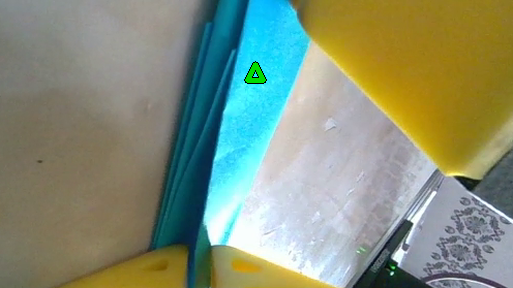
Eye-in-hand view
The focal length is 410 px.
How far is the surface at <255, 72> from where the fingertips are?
4.6 cm
